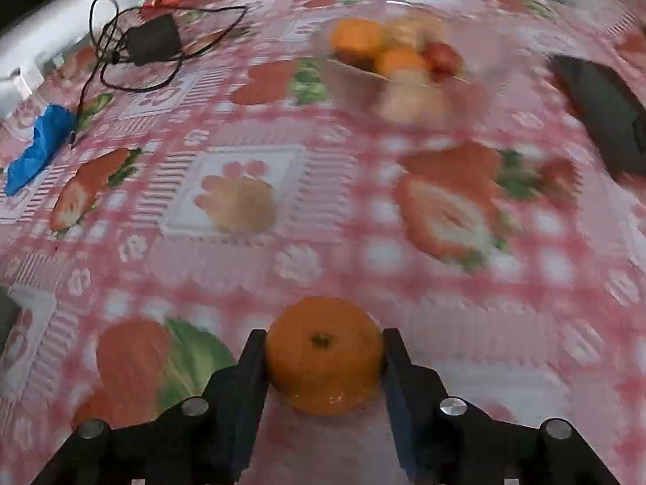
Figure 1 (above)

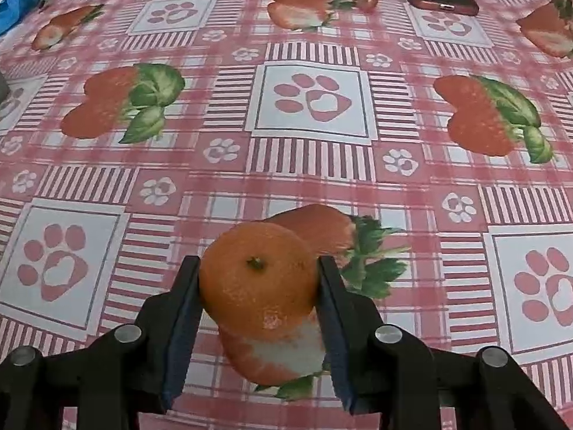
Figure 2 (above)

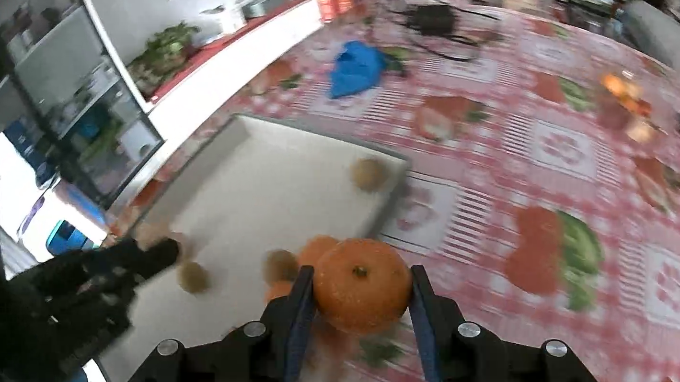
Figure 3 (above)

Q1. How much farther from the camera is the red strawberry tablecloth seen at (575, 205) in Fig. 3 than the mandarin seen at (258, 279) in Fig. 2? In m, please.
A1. 0.107

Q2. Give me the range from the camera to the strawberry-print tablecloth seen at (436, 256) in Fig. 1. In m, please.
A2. 0.149

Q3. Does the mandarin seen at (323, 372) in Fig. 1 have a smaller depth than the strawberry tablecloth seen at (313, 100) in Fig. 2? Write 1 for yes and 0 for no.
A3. 1

